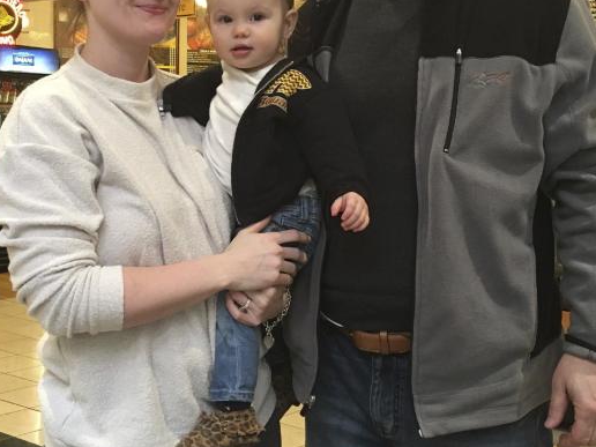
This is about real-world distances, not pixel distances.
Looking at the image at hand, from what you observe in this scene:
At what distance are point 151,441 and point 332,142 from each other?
0.56 meters

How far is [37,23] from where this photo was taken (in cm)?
963

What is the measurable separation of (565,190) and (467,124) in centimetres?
22

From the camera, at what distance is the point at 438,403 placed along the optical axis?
148 centimetres

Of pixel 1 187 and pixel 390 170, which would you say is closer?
pixel 1 187

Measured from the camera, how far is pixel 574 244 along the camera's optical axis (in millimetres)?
1514

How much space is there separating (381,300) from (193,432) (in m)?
0.39

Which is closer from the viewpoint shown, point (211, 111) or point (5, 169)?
point (5, 169)

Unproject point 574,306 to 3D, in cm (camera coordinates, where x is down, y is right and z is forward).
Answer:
(14, 46, 150)

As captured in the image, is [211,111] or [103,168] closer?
[103,168]

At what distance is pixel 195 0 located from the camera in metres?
8.45

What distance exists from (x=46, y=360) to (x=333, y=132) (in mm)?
615

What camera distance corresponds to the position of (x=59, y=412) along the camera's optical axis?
141cm

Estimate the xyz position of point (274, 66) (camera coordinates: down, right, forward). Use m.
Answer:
(-0.30, -0.04, 1.65)

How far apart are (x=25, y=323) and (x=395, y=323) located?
5232mm

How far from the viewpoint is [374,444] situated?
1.63 m

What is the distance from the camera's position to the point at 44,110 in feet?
4.36

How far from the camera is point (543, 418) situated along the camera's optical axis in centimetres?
162

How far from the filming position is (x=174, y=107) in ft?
5.22

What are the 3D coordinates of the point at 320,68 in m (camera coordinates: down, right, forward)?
(-0.29, 0.04, 1.63)

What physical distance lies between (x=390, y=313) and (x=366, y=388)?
0.52ft
